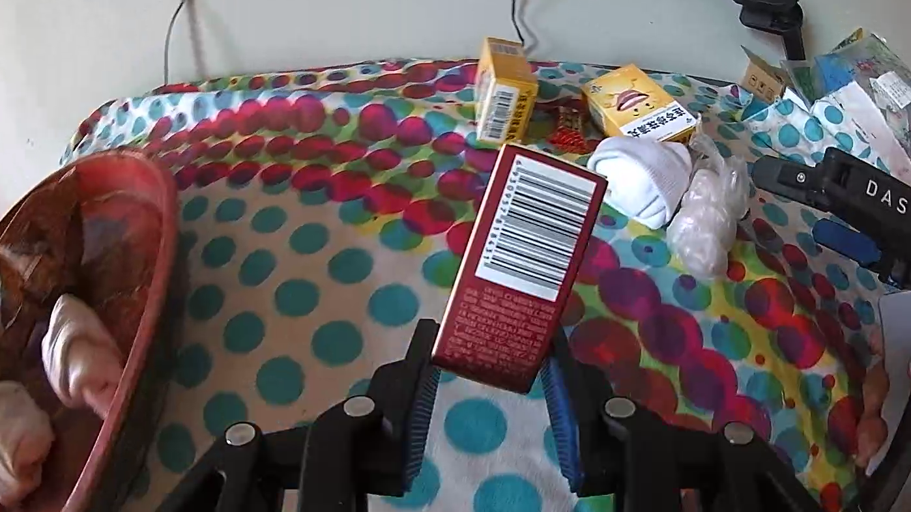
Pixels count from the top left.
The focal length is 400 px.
(1) What would a ruler say the dark red box is, lengthwise? I need it in m. Answer in JSON.
Solution: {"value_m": 0.058}
(2) I'm about to grab the dark red box. How wide is it? I need it in m. Answer in JSON.
Solution: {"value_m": 0.027}
(3) If I'm looking through this camera, how far away is the dark red box? I need it in m. Answer in JSON.
Solution: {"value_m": 0.092}
